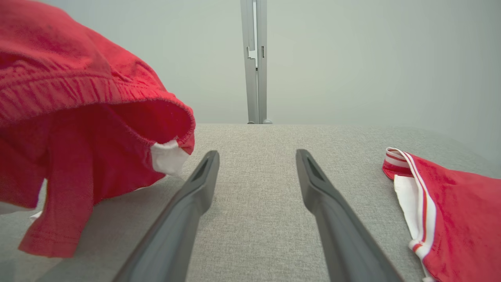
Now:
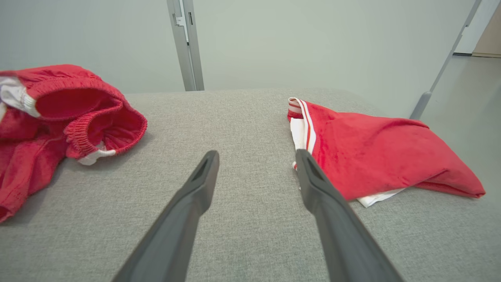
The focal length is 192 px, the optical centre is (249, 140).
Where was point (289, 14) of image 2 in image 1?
[367, 45]
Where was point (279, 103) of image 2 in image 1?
[366, 148]
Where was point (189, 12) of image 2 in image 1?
[262, 46]
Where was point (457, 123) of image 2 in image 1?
out of view
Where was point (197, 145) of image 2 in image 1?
[283, 197]
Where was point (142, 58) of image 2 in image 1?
[212, 87]
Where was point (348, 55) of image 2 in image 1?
[434, 88]
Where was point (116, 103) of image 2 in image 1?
moved
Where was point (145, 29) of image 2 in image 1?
[219, 61]
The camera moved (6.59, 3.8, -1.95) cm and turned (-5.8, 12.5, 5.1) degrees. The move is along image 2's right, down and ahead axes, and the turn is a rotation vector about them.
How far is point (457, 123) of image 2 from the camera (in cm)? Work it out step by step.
In image 1: out of view, so can't triangulate
Estimated depth ≈ 137.0 cm
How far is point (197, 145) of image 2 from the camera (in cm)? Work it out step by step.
In image 1: (283, 197)
Lens distortion: small
With the camera's turn undone = (283, 197) rotated by (5.8, -12.5, -5.1) degrees = (244, 174)
Parallax in x = 244 - 197 = 47 px
Pixels from centre = 244 - 249 = -5 px
Depth = (focal length × move right - pixels from centre × move ahead) / parallax = (192 × 6.59 - (-5) × (-1.95)) / 47 = (1265.28 - 9.75) / 47 = 1255.53 / 47 = 26.7 cm
